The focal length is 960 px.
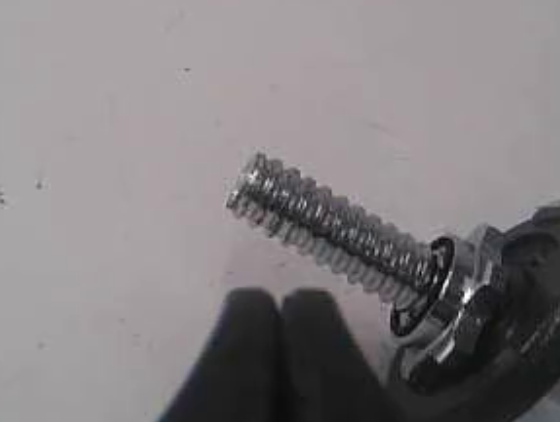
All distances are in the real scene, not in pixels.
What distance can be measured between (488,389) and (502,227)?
0.625 ft

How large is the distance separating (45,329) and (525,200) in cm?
27.4

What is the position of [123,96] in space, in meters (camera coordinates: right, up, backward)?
(-0.060, 0.044, -0.367)

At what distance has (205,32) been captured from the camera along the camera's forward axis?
0.430 m

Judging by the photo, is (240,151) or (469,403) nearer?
(469,403)

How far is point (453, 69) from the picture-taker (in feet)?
1.758

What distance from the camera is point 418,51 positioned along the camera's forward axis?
52.8 cm

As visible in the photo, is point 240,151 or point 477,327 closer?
point 477,327

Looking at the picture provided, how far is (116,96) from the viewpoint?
1.197ft

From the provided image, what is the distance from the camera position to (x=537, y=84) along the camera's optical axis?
0.579 metres

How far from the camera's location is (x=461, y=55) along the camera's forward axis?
0.554m

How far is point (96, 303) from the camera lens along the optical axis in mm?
295

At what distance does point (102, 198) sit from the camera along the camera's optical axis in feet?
1.069

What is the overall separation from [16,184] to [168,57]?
0.372 feet

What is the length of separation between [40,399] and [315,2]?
30.2 cm

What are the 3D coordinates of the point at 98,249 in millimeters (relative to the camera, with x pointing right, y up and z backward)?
(-58, -12, -310)

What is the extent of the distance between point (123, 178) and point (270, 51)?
0.137 m

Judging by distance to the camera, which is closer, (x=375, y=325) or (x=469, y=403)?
(x=469, y=403)

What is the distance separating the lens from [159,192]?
1.122 feet

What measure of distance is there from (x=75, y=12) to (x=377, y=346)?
7.05 inches

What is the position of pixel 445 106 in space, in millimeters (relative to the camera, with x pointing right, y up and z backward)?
(87, 55, -501)
